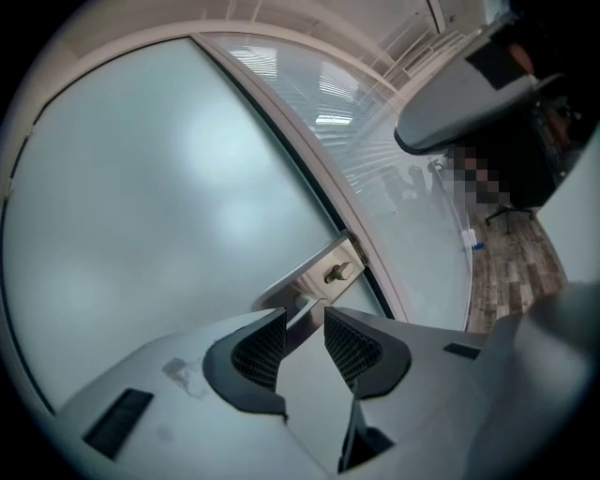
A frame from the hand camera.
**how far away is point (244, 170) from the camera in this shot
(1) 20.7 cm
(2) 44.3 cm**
1

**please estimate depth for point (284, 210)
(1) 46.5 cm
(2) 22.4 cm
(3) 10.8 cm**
2

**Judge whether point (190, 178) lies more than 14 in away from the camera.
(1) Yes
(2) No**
2

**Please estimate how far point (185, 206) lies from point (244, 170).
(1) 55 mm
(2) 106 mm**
2

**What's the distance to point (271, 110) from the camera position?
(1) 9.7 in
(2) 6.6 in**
1

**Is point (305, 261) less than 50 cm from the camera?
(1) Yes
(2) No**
1

